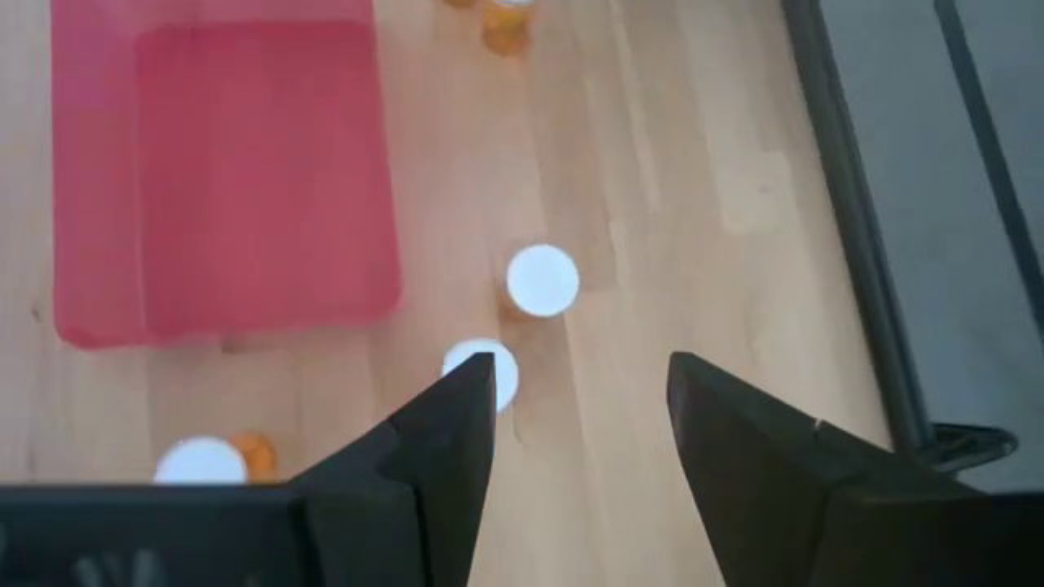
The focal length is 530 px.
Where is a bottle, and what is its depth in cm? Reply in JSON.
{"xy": [498, 35], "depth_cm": 40.3}
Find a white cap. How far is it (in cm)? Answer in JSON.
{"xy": [542, 269], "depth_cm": 32.7}
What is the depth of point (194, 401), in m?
0.348
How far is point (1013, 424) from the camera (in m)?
1.381
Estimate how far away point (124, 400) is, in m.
0.342
